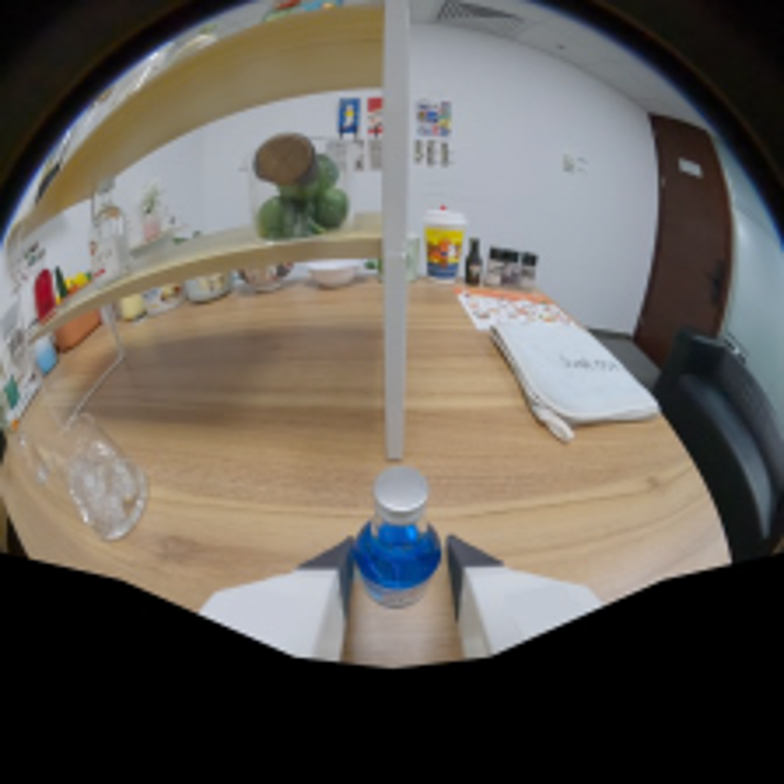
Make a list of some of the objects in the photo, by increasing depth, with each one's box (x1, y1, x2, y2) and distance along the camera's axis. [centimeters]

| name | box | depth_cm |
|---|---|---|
| glass jar with cork lid | [248, 133, 354, 242] | 13.1 |
| wooden shelf | [28, 214, 382, 340] | 13.3 |
| white cloth bag | [490, 322, 658, 441] | 29.4 |
| yellow paper cup | [424, 206, 466, 284] | 51.0 |
| white bowl | [308, 259, 360, 287] | 53.4 |
| spice jar | [483, 248, 504, 287] | 55.3 |
| spice jar | [500, 252, 522, 287] | 55.7 |
| small dark bottle | [466, 238, 483, 287] | 55.9 |

